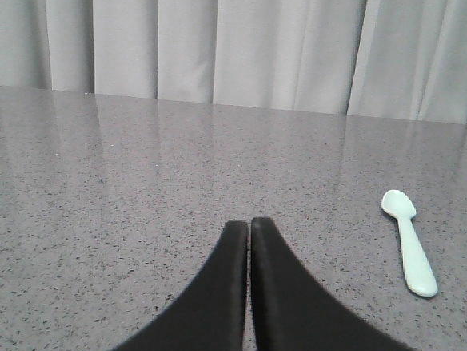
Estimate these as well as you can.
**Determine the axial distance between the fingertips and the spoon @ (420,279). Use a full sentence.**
The forward distance from the fingertips along the gripper's axis to the spoon @ (420,279) is 14.3 centimetres.

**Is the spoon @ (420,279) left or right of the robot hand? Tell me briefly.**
Measured against the claw, the spoon @ (420,279) lies right.

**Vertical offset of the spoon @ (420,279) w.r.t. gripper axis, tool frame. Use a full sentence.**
Viewed through the wrist-mounted camera, the spoon @ (420,279) is displaced vertically from the gripper's boresight by 13.4 centimetres down.

